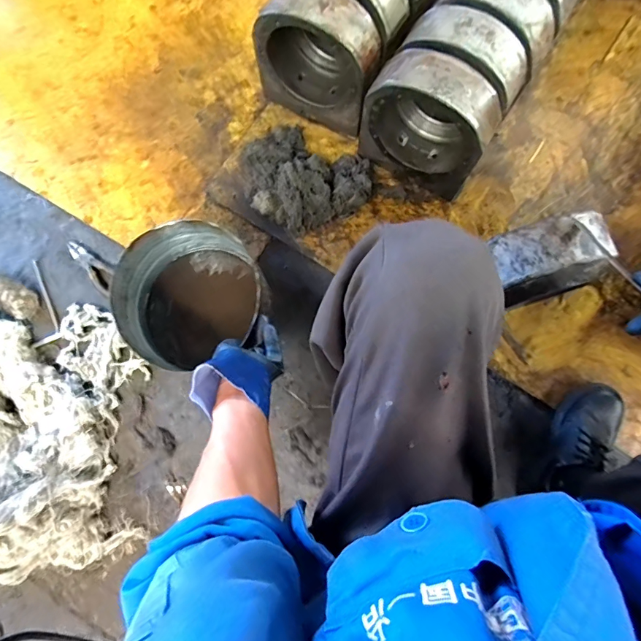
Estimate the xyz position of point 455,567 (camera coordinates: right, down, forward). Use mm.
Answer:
(70, 128, 212)

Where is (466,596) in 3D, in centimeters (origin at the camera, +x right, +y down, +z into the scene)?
(6.9, 13.0, 19.2)

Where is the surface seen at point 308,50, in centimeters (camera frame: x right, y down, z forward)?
(-2.5, -56.9, 85.9)

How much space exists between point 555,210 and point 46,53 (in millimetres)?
1220

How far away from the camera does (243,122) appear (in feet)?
3.009

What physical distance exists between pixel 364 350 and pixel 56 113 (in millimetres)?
999

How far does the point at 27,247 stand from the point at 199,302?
1.285 ft

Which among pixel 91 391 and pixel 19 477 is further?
pixel 91 391

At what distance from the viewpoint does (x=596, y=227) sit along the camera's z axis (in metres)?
0.616

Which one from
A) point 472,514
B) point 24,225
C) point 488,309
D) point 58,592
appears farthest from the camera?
point 24,225

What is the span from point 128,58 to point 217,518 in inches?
41.73

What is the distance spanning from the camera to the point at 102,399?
0.793 m

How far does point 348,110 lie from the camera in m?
0.838

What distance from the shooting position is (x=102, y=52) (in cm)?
95.9

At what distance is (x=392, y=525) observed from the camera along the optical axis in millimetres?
266

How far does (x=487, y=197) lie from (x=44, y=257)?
955mm

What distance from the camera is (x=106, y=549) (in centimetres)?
74.8

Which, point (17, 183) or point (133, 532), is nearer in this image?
point (133, 532)

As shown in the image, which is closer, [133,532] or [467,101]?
[467,101]

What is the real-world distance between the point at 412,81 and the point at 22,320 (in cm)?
86.4

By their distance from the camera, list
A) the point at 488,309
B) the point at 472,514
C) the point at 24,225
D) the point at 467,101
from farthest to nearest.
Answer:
1. the point at 24,225
2. the point at 467,101
3. the point at 488,309
4. the point at 472,514

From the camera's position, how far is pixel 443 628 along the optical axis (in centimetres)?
17.6

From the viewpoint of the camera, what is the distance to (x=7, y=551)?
691 mm
